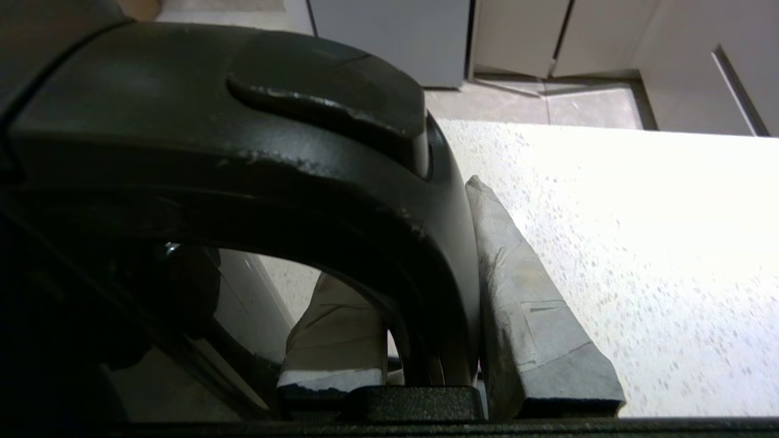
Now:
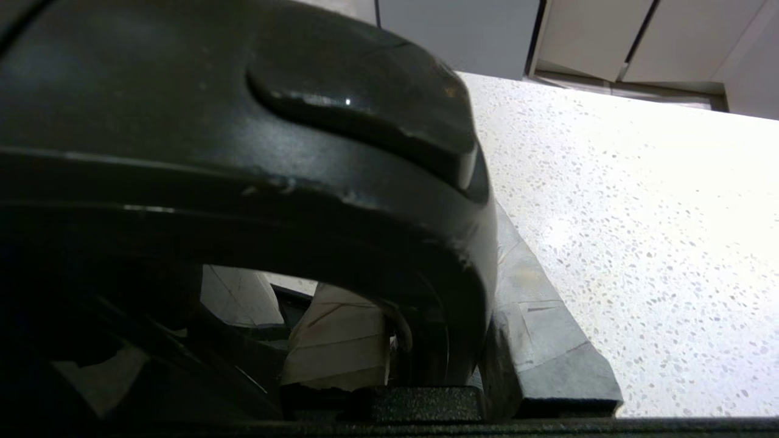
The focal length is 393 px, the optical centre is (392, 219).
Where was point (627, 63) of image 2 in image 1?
[554, 59]
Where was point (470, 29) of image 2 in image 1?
[408, 41]
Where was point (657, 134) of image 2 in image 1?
[585, 156]
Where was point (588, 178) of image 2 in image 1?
[536, 203]
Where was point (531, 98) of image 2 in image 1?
[480, 135]
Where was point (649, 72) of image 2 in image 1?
[575, 65]
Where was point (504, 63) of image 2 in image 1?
[445, 68]
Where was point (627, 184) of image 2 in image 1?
[567, 203]
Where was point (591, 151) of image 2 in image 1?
[535, 178]
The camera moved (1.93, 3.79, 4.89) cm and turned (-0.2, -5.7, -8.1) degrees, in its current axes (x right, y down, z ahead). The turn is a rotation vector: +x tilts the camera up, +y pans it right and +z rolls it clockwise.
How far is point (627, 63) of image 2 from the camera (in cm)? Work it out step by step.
Same point in image 1: (554, 59)
Lens distortion: small
Corrected for the turn = (554, 59) rotated by (0.2, 5.7, 8.1) degrees = (625, 78)
Disparity in y = 78 - 63 = 15 px
Pixels from centre = 78 - 219 = -141 px
Depth = (focal length · move down - pixels from centre · move ahead) / disparity = (393 · 3.79 - (-141) · 4.89) / 15 = (1489.47 - (-689.49)) / 15 = 2178.96 / 15 = 145.3 cm
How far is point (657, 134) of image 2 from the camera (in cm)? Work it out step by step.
Same point in image 1: (585, 156)
Lens distortion: small
Corrected for the turn = (585, 156) rotated by (0.2, 5.7, 8.1) degrees = (644, 183)
Disparity in y = 183 - 134 = 49 px
Pixels from centre = 183 - 219 = -36 px
Depth = (focal length · move down - pixels from centre · move ahead) / disparity = (393 · 3.79 - (-36) · 4.89) / 49 = (1489.47 - (-176.04)) / 49 = 1665.51 / 49 = 34.0 cm
